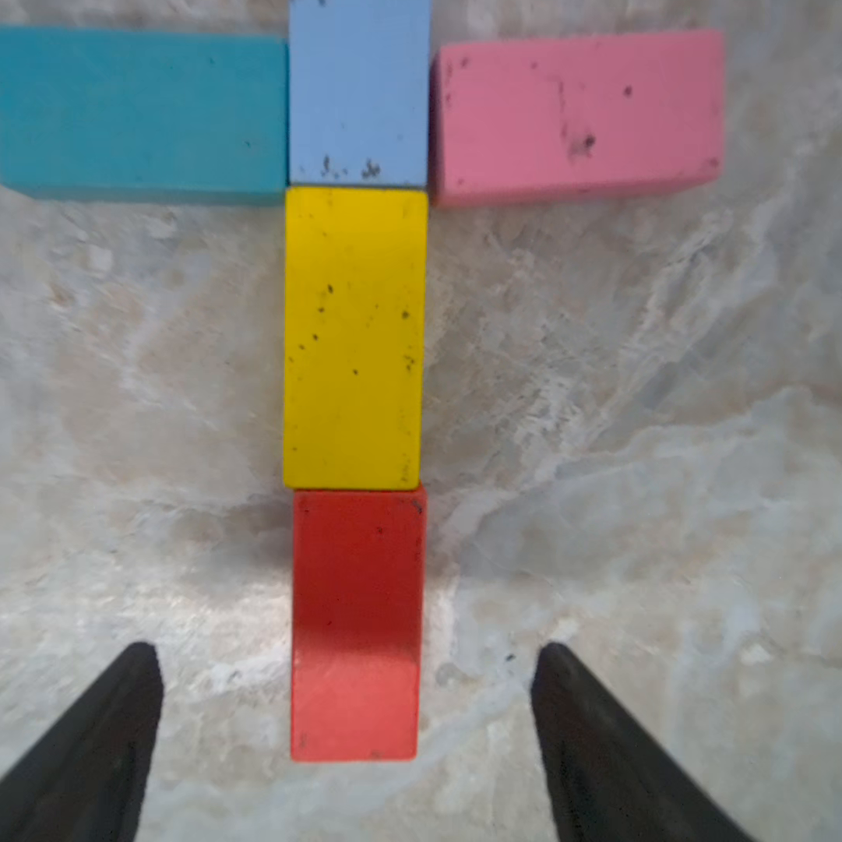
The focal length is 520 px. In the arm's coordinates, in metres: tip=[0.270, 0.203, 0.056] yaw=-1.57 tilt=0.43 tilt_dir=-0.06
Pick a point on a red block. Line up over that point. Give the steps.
Red block: pixel (356, 532)
Spot straight below the gripper: (353, 613)
Offset right in the image ≈ 0.001 m
Offset up in the image ≈ 0.018 m
Image right, in the arm's axes = (cos(yaw), sin(yaw)) = (cos(-1.57), sin(-1.57)) = (0.001, -1.000)
Image up, in the arm's axes = (-sin(yaw), cos(yaw)) = (1.000, 0.001)
Move = offset right × image right + offset up × image up = 0.001 × (0.001, -1.000) + 0.018 × (1.000, 0.001) = (0.018, -0.001) m
Goal = tip + move = (0.270, 0.203) + (0.018, -0.001) = (0.288, 0.202) m
Distance to move = √(0.018² + (-0.001)²) = 0.018 m
Lined up to begin with (within 0.02 m)? 0.018 < 0.02, so yes
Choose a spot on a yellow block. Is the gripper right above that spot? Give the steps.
Yellow block: pixel (356, 233)
Spot straight below the gripper: (353, 613)
Offset right in the image ≈ 0.000 m
Offset up in the image ≈ 0.078 m
Image right, in the arm's axes = (cos(yaw), sin(yaw)) = (cos(-1.57), sin(-1.57)) = (0.001, -1.000)
Image up, in the arm's axes = (-sin(yaw), cos(yaw)) = (1.000, 0.001)
Move = offset right × image right + offset up × image up = 0.000 × (0.001, -1.000) + 0.078 × (1.000, 0.001) = (0.078, 0.000) m
Goal = tip + move = (0.270, 0.203) + (0.078, 0.000) = (0.348, 0.203) m
Distance to move = √(0.078² + 0.000²) = 0.078 m
Lined up (within 0.02 m)? 0.078 ≥ 0.02, so no
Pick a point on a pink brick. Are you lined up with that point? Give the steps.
Pink brick: pixel (579, 116)
Spot straight below the gripper: (353, 613)
Offset right in the image ≈ 0.047 m
Offset up in the image ≈ 0.101 m
Image right, in the arm's axes = (cos(yaw), sin(yaw)) = (cos(-1.57), sin(-1.57)) = (0.001, -1.000)
Image up, in the arm's axes = (-sin(yaw), cos(yaw)) = (1.000, 0.001)
Move = offset right × image right + offset up × image up = 0.047 × (0.001, -1.000) + 0.101 × (1.000, 0.001) = (0.101, -0.047) m
Goal = tip + move = (0.270, 0.203) + (0.101, -0.047) = (0.371, 0.156) m
Distance to move = √(0.101² + (-0.047)²) = 0.111 m
Lined up (within 0.02 m)? 0.111 ≥ 0.02, so no
